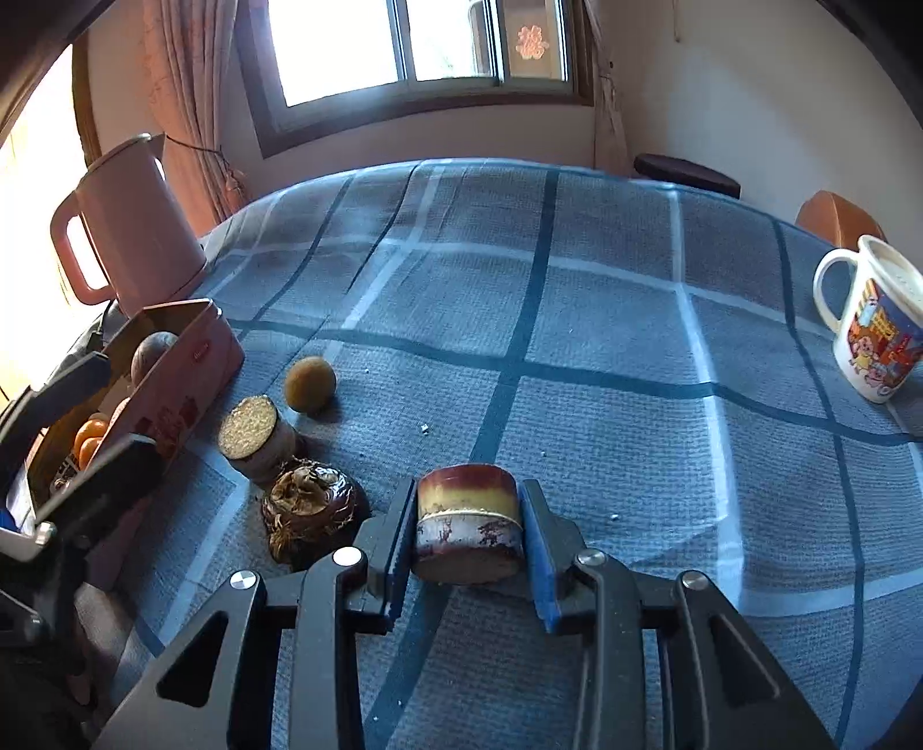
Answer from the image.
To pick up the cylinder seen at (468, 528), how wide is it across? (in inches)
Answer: Roughly 1.2 in.
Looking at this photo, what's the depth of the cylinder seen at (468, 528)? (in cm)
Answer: Roughly 9.2 cm.
